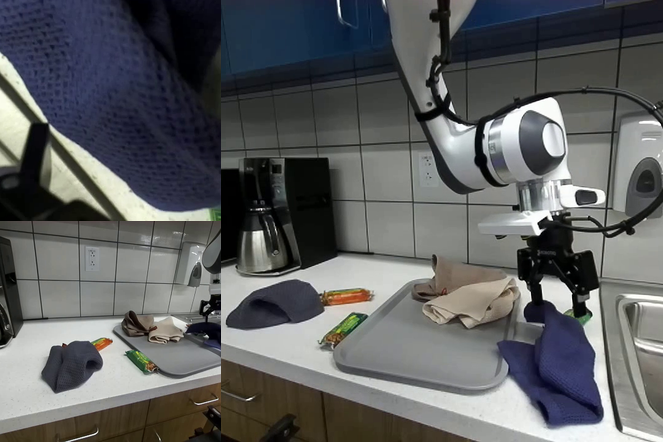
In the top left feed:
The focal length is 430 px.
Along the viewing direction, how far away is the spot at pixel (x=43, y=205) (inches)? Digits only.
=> 4.0
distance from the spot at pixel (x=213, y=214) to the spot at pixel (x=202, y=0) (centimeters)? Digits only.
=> 12.4
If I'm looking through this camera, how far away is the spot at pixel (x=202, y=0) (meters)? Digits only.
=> 0.199
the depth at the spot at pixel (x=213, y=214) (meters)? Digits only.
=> 0.253
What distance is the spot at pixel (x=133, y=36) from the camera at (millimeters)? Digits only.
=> 169
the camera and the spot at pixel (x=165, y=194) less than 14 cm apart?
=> nope
